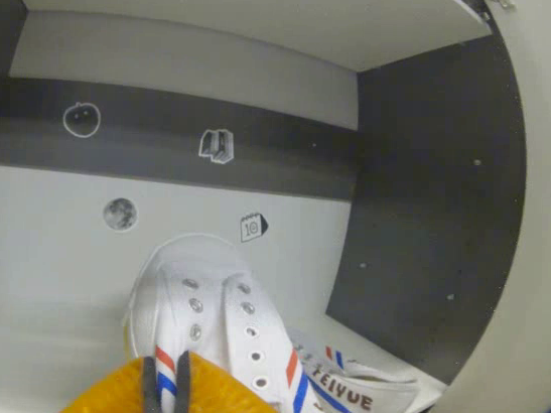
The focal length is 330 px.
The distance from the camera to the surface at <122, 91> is 222 millimeters.
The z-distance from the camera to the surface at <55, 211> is 215 millimeters.
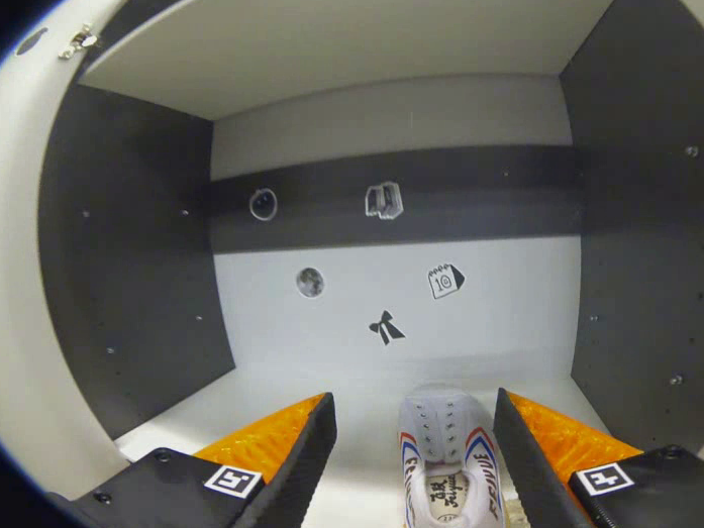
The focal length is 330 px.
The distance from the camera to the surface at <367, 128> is 352 millimeters.
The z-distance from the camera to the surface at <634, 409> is 149 millimeters.
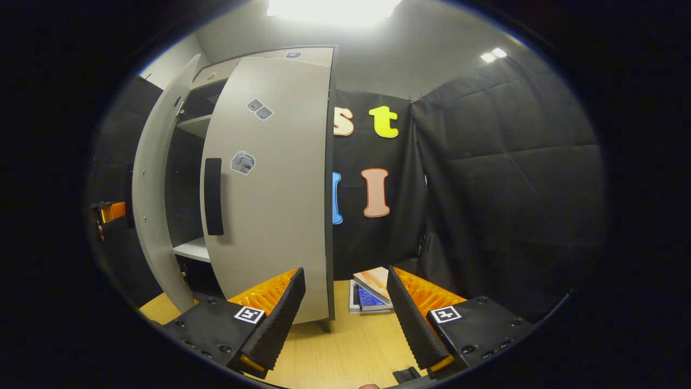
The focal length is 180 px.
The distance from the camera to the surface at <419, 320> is 63 millimeters.
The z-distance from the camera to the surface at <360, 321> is 467 millimeters.
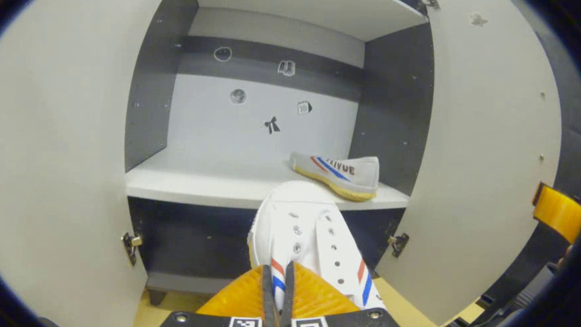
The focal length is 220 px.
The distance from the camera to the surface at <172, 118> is 263 millimeters.
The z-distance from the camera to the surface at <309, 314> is 74 millimeters.
